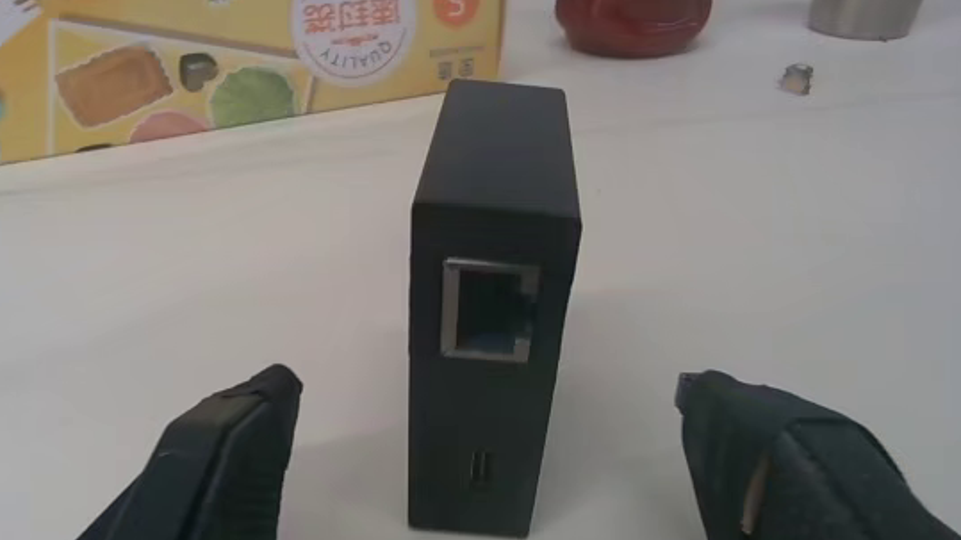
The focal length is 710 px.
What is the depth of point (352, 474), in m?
0.119
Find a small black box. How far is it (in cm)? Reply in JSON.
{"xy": [494, 241], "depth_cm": 8.0}
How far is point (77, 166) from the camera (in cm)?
23.3
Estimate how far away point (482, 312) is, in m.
0.085
